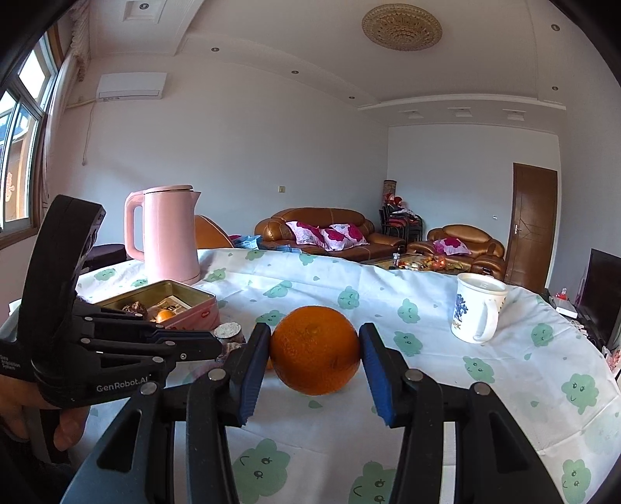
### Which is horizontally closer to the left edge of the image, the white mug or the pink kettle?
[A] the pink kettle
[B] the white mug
[A] the pink kettle

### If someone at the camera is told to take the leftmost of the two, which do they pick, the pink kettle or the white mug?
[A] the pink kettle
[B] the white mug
[A] the pink kettle

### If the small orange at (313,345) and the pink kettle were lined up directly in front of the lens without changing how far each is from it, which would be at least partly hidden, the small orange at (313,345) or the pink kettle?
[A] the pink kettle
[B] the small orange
[A] the pink kettle

